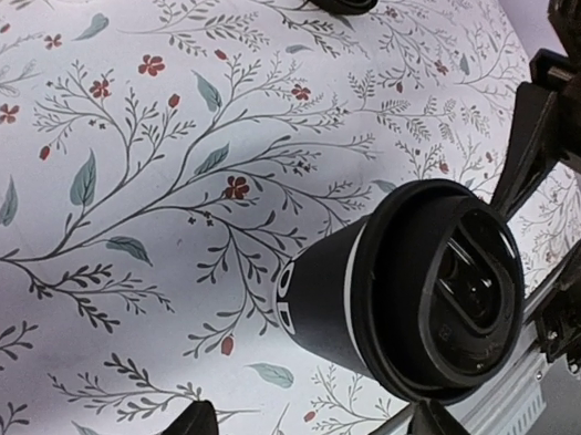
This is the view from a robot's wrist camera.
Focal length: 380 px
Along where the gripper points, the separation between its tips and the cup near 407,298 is 1 inch.
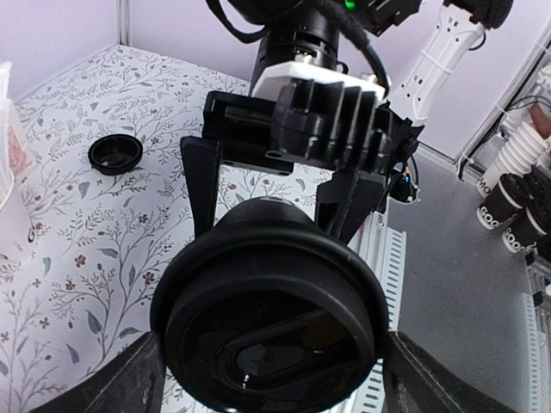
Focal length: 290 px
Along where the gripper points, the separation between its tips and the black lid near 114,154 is 14 inches.
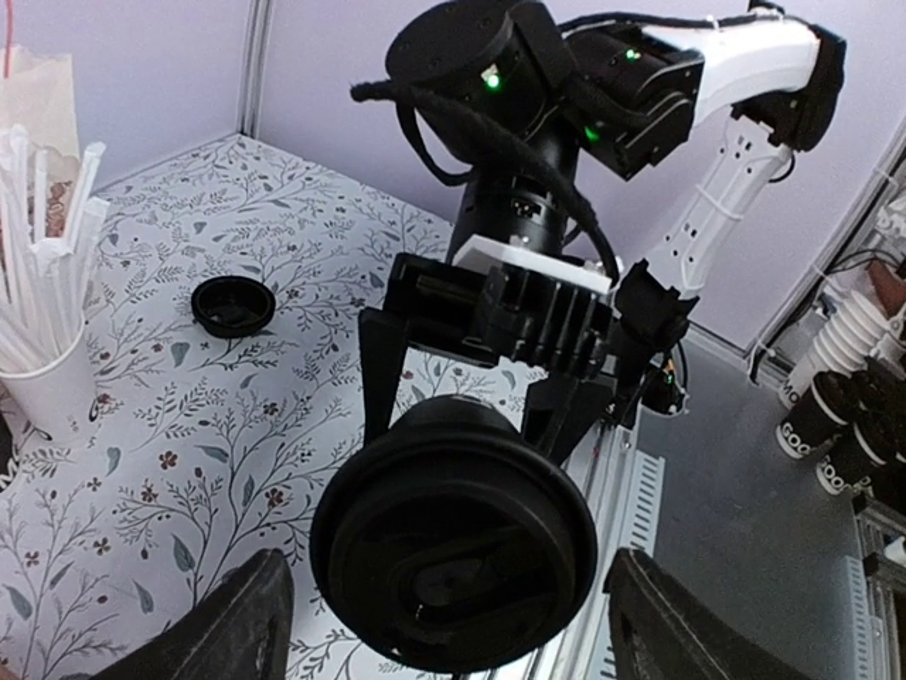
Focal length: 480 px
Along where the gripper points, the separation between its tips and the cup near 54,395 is 6 inches.
